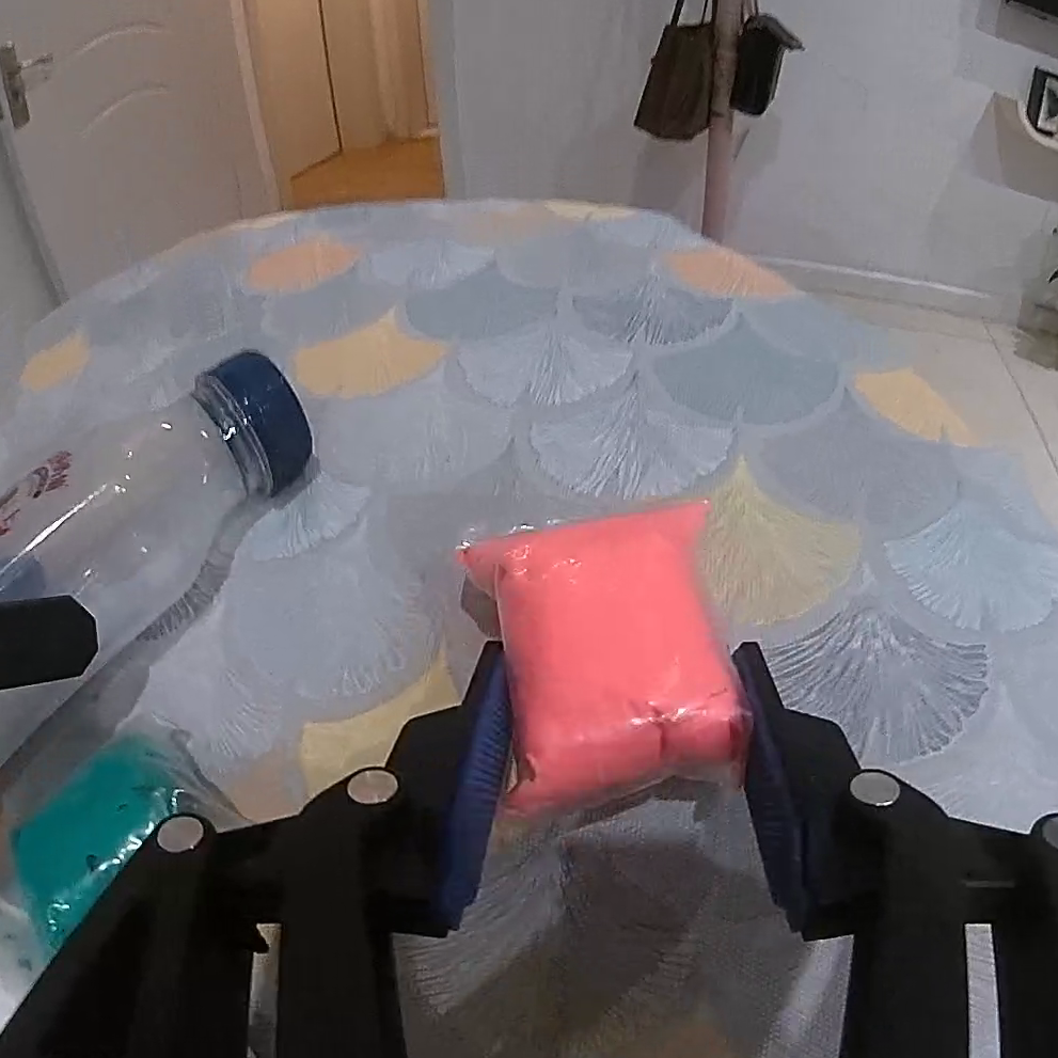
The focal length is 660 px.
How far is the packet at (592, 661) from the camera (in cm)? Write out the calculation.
Actual size ≈ 3.7 cm
Edges: (508, 676), (720, 639)
Apparent size = √((720 − 508)² + (676 − 639)²) = 215 px
Depth = focal length × actual size ÷ apparent size = 660 × 3.7 ÷ 215 = 11.4 cm
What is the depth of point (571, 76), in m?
1.33
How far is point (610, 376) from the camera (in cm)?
20.5
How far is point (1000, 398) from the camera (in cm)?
138.8
